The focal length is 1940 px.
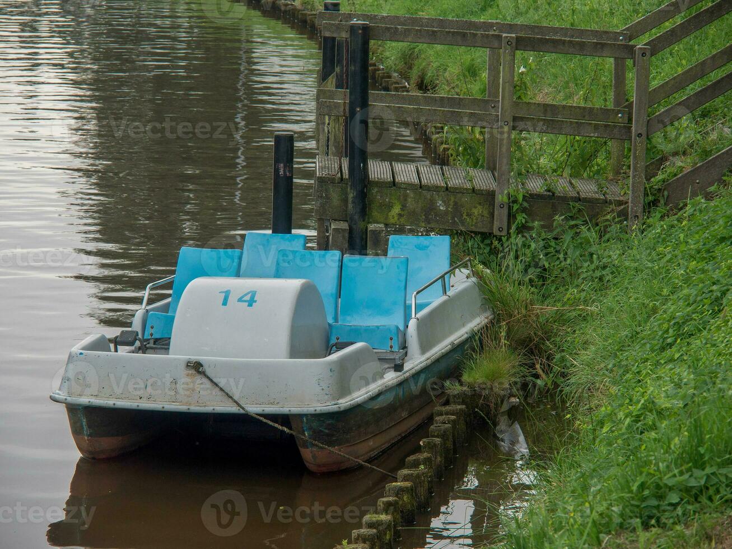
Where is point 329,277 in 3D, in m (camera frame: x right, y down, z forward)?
(-0.28, 0.02, 15.15)

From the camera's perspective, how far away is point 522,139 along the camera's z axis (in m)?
23.1

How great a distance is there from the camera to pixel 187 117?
37250mm

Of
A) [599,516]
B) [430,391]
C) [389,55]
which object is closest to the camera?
[599,516]

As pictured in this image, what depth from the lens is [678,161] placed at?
1794cm

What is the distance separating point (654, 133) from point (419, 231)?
248 centimetres

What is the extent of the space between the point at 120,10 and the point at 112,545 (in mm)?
65219

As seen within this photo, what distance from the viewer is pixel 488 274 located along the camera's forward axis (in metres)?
16.9

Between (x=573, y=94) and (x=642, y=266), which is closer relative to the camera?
(x=642, y=266)

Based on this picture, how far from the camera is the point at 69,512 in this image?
11852mm

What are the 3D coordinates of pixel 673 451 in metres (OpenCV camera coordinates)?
(1.33, 0.77, 8.36)

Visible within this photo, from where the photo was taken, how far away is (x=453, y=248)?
1836 cm

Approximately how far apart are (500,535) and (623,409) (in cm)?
102

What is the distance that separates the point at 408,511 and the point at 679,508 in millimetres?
3647

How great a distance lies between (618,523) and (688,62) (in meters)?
16.5

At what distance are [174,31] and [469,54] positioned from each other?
27.7 m

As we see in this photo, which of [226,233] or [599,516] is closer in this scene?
[599,516]

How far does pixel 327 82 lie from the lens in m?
20.8

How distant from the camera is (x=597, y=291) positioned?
53.3ft

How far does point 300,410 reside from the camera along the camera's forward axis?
11969 millimetres

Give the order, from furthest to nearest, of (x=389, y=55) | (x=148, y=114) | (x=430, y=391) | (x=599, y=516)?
(x=389, y=55) → (x=148, y=114) → (x=430, y=391) → (x=599, y=516)

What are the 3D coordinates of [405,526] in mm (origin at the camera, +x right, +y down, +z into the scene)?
(233, 1473, 11328)

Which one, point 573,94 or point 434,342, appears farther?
point 573,94
